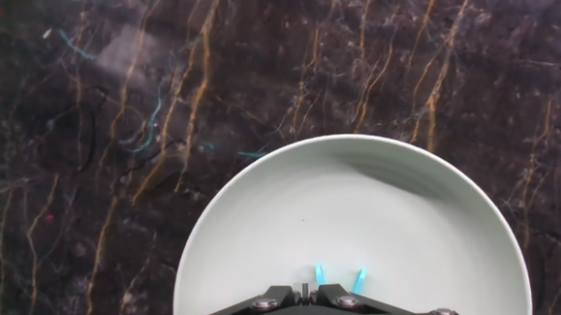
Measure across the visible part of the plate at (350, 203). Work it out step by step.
Physical size ~ 17.5 cm
Opposite edges: (198, 219), (520, 252)
Size in the image = sqrt((520 - 198)**2 + (252 - 219)**2) = 324 px
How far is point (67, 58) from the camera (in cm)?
27.5
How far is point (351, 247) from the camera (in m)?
0.267
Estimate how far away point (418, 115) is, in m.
0.266
